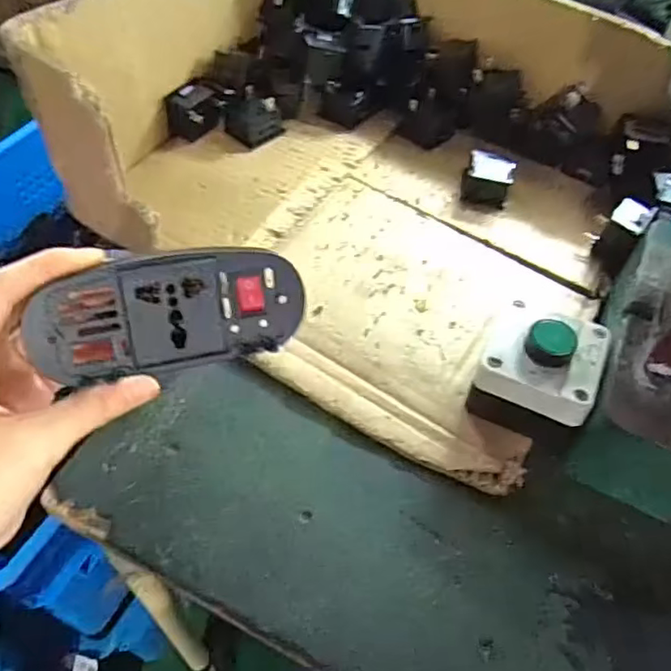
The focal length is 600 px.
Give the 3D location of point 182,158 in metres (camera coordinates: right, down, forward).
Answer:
(-0.132, -0.153, 0.522)

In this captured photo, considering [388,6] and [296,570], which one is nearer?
[296,570]

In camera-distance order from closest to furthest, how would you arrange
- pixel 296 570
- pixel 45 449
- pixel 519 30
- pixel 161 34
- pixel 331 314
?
pixel 45 449 → pixel 296 570 → pixel 331 314 → pixel 161 34 → pixel 519 30

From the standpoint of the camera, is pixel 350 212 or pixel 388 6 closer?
pixel 350 212

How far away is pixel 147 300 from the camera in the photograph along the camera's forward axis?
0.819ft

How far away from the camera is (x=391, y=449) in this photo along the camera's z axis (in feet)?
1.238

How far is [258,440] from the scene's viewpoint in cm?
37.6

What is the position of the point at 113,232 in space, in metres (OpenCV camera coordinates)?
(-0.166, -0.077, 0.451)

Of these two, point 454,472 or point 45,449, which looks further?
point 454,472

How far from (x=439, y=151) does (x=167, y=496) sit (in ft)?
1.273

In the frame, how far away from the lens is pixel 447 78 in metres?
0.548

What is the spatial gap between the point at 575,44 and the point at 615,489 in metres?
0.375

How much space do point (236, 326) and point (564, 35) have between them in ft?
1.405

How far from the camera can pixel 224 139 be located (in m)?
0.538

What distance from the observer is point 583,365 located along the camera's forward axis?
35.9 cm

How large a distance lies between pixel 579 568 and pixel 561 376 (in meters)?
0.110

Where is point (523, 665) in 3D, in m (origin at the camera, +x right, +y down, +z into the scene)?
(0.097, 0.170, 0.310)

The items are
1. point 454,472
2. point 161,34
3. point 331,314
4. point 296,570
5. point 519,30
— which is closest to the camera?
point 296,570

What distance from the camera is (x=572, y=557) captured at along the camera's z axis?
350 mm

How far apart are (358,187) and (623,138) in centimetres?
22.1

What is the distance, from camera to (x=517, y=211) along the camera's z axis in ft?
1.671

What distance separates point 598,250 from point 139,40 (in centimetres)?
39.3

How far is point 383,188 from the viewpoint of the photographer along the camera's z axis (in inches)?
20.36
